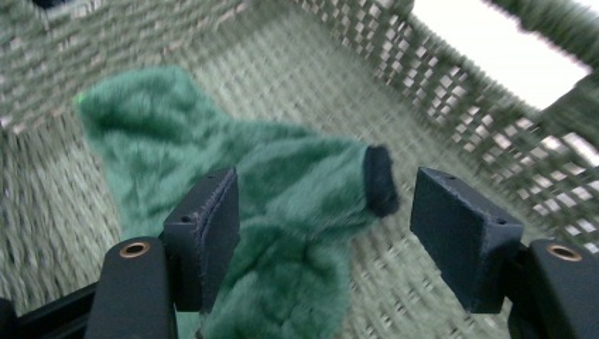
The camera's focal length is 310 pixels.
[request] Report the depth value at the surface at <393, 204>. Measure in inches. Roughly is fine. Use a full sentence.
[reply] The surface at <393, 204> sits 6 inches from the camera.
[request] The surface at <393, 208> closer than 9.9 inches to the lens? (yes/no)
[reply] Yes
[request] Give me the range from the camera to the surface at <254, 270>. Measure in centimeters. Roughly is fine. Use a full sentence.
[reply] In camera coordinates, the surface at <254, 270> has a depth of 18 centimeters.
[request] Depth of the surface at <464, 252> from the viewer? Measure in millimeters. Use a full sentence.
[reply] The range from the camera to the surface at <464, 252> is 77 millimeters.
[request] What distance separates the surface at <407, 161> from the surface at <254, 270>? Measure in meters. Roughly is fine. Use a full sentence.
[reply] The distance of the surface at <407, 161> from the surface at <254, 270> is about 0.12 meters.
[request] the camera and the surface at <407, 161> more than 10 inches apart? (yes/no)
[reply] No
